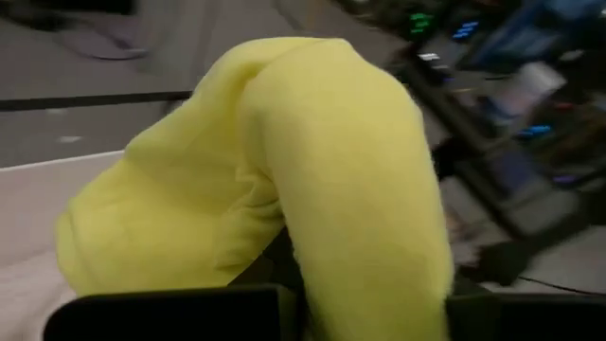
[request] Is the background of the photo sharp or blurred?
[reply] The background is blurred, as if the camera was moving.
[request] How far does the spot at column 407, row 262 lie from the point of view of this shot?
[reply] About 64 mm from the camera.
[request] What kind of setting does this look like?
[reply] An indoor room with electronic equipment
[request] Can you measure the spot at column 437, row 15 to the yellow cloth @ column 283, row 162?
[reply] About 1143 mm.
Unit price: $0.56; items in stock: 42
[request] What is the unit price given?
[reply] $0.56
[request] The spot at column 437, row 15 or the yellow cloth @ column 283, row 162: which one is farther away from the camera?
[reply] The spot at column 437, row 15, it's more distant.
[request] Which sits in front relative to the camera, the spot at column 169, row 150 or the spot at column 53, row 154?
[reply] It's the spot at column 169, row 150.
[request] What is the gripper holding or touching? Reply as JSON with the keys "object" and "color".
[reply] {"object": "soft cloth item", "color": "yellow"}
